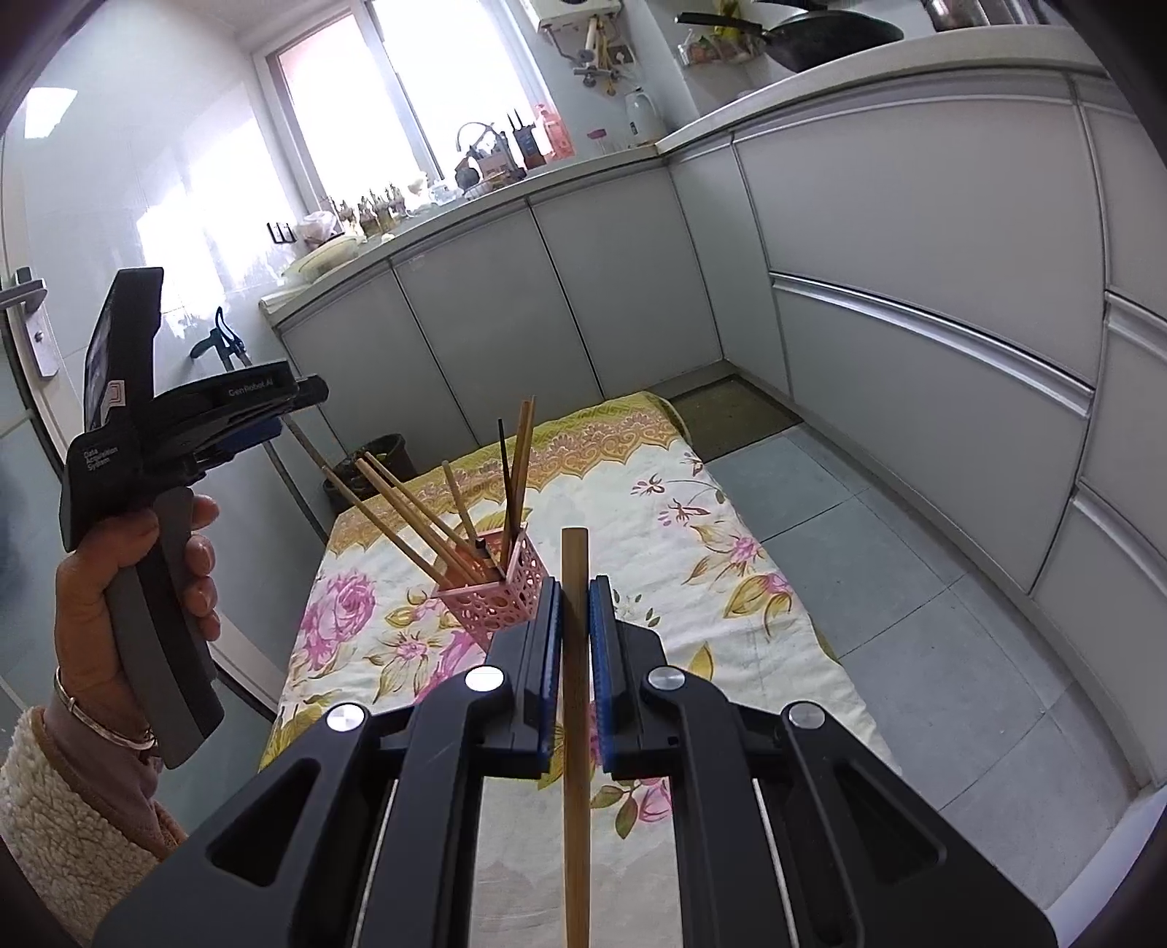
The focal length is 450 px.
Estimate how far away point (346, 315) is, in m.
1.076
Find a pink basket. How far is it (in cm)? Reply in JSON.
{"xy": [488, 607], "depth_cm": 35.7}
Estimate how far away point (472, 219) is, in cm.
101.6
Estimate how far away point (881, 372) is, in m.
0.614
